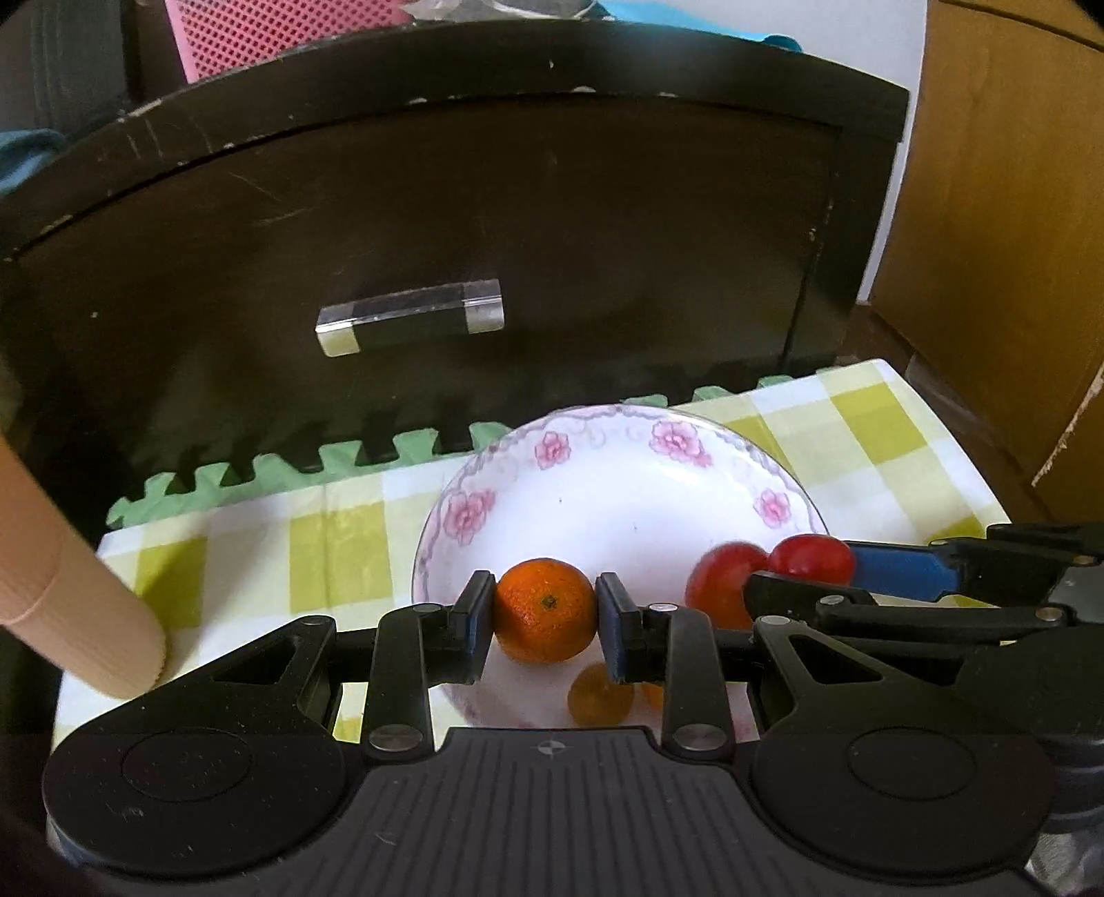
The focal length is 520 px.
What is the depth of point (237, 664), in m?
0.07
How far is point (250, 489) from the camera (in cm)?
27.0
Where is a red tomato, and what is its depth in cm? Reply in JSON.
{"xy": [822, 559], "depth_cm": 16.1}
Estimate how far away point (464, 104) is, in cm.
17.4
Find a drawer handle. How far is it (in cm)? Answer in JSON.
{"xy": [446, 310], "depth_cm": 22.8}
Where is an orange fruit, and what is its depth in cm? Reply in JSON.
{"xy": [546, 611], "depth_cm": 13.9}
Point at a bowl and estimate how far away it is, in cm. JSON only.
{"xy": [626, 490], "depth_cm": 25.8}
